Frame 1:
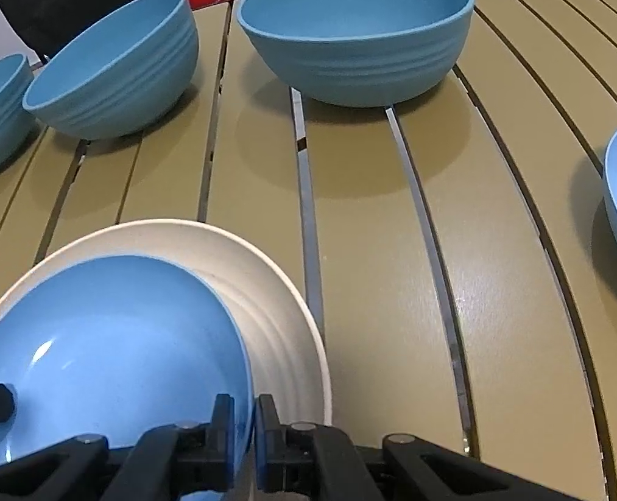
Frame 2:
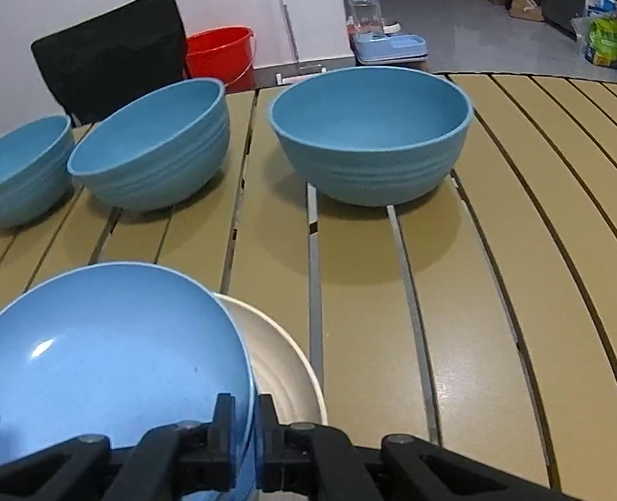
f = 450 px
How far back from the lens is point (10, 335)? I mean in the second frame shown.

15.9 cm

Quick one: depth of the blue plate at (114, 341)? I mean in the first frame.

16.9 cm

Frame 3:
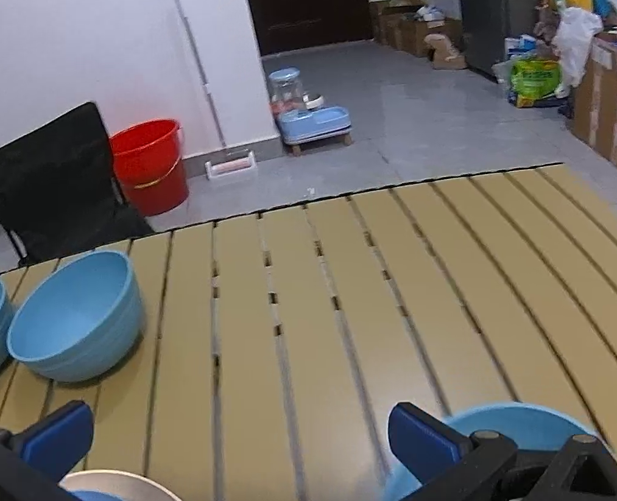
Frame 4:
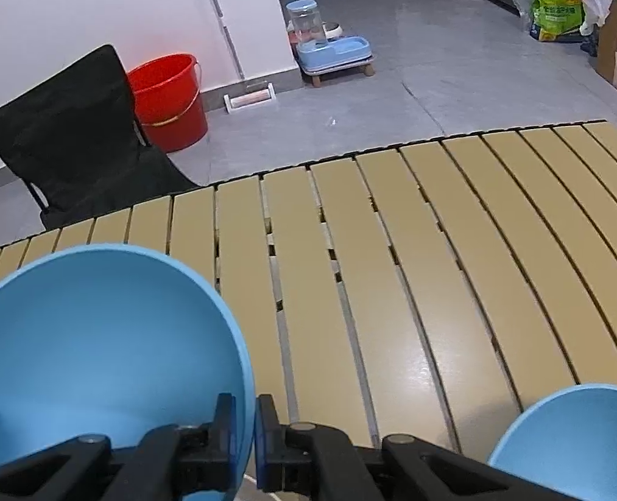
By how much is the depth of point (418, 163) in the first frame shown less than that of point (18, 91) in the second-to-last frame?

124.8 cm

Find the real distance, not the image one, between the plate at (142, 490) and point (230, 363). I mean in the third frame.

14.2 cm

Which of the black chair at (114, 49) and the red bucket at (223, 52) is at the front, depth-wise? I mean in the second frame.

The black chair

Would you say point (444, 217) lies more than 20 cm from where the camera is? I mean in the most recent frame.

Yes

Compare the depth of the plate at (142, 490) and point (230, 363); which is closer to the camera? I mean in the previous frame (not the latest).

The plate at (142, 490)

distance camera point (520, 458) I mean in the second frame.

18.4 cm

